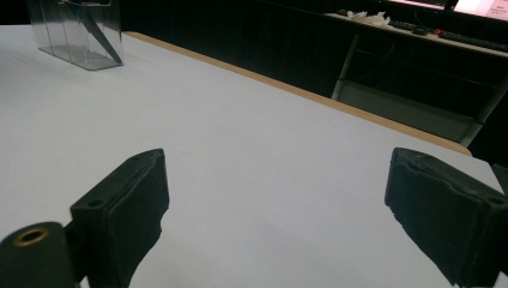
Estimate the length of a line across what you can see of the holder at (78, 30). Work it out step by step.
Actual size ≈ 13.6 cm
Opposite edges: (34, 35), (121, 35)
Apparent size = 121 − 34 = 87 px
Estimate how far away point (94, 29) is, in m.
0.36
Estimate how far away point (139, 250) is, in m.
0.07
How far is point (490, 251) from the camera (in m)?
0.06
